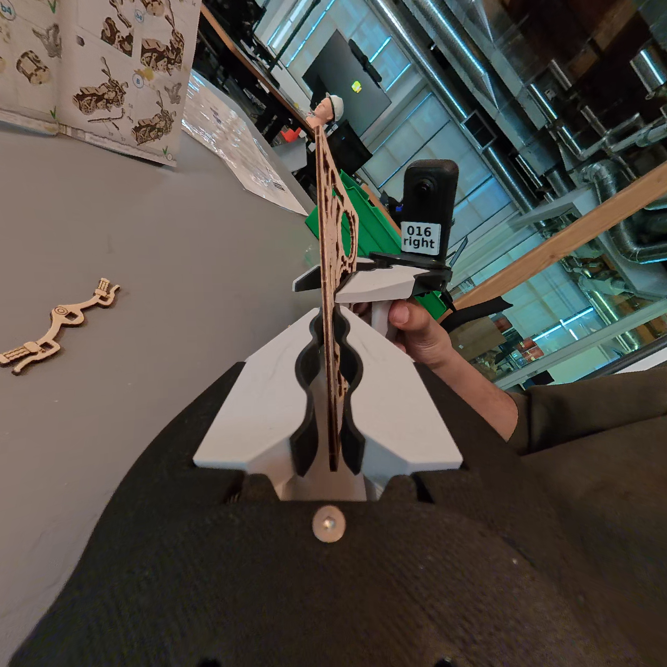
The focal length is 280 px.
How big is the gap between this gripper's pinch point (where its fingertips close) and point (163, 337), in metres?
0.10

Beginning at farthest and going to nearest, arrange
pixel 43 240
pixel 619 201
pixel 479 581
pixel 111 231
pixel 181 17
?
pixel 619 201, pixel 181 17, pixel 111 231, pixel 43 240, pixel 479 581

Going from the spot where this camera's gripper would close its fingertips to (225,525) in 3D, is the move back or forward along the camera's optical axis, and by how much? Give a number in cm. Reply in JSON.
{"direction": "back", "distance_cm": 10.3}

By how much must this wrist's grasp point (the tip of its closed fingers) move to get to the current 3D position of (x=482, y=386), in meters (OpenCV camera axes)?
(0.188, 0.081, 0.200)

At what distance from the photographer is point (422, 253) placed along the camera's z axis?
279 millimetres

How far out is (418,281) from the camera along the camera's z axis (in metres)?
0.19

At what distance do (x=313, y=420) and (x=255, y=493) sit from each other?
0.075 ft

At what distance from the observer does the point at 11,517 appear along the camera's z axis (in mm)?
82

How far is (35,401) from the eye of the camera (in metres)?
0.10

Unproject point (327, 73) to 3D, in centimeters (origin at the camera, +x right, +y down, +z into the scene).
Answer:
(-9.5, -430.0, 462.7)

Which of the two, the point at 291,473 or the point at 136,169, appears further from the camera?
the point at 136,169

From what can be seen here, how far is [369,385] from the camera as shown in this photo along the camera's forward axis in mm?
85

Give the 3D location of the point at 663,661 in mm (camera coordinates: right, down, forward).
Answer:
(178, 176, 150)

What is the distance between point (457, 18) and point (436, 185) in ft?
17.85

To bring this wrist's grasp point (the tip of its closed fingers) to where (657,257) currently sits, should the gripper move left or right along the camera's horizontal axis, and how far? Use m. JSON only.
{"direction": "right", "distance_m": 3.236}

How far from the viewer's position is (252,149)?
0.51 metres

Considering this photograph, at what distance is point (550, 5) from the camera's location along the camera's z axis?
9.518 ft

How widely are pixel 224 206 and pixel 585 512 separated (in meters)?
0.43

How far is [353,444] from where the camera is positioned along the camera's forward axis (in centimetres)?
7.3

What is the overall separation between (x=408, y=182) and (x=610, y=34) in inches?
167.67

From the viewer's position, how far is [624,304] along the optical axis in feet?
13.06

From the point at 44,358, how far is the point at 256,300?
147 mm

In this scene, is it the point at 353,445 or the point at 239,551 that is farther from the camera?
the point at 353,445

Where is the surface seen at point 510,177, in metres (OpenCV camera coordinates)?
(3.146, -2.764, 4.964)

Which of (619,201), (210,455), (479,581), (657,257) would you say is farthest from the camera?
(657,257)

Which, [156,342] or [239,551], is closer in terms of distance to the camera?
[239,551]

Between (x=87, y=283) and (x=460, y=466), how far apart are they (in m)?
0.18
